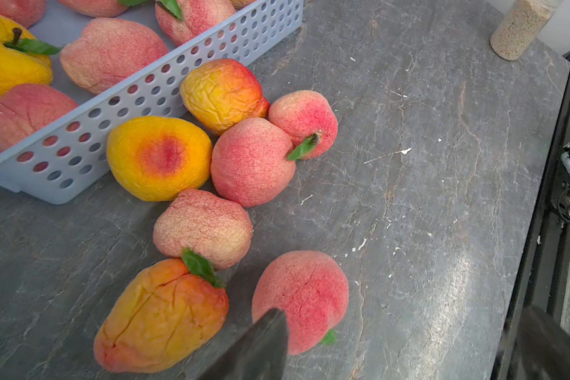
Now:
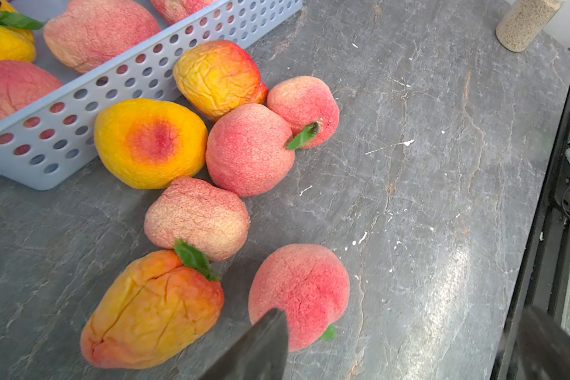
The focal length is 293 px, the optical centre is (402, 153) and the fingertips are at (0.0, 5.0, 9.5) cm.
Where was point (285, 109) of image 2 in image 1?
[285, 122]
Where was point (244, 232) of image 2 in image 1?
[247, 240]
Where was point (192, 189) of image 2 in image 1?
[197, 200]
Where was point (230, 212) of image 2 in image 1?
[234, 221]
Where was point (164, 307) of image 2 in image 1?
[172, 313]
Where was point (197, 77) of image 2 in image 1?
[202, 94]
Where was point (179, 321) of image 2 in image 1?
[186, 326]
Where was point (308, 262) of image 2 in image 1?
[308, 267]
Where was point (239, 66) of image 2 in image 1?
[241, 83]
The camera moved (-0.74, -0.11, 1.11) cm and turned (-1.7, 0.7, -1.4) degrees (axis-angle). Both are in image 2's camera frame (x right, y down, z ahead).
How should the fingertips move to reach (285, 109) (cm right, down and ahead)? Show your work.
Same point in image 1: (285, 122)
Lens distortion: small
Corrected for the turn = (285, 122) rotated by (1.7, -0.7, 1.4) degrees = (281, 110)
Disparity in x = 281 - 285 = -4 px, too small to triangulate
Depth by eye: about 26.3 cm
Right of the camera: about -10.5 cm
Down from the camera: about -3.7 cm
From the fingertips = (right, down, depth) - fingertips = (-10.5, -3.7, 26.3) - (0.0, 5.0, 9.5) = (-10.5, -8.7, 16.8) cm
Between the fingers? no
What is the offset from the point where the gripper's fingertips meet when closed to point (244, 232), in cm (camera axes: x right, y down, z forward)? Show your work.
Same point in image 1: (247, 240)
Lens distortion: small
Corrected for the turn = (247, 240) rotated by (1.7, -0.7, 1.4) degrees = (242, 227)
Disparity in y = 227 - 232 = -5 px, too small to triangulate
Depth by eye: about 23.1 cm
Right of the camera: about -12.4 cm
Down from the camera: about 5.8 cm
From the fingertips = (right, down, depth) - fingertips = (-12.4, 5.8, 23.1) - (0.0, 5.0, 9.5) = (-12.4, 0.8, 13.6) cm
Between the fingers? no
